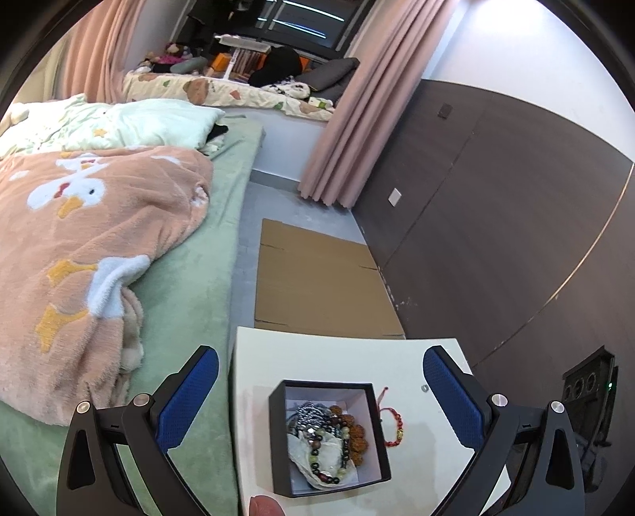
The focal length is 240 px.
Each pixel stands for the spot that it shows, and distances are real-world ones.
the spot at pixel (363, 214) distance from the spot at pixel (263, 197): 27.9 inches
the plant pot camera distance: no plant pot visible
black box pixel: (278, 437)
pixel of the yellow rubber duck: no yellow rubber duck in view
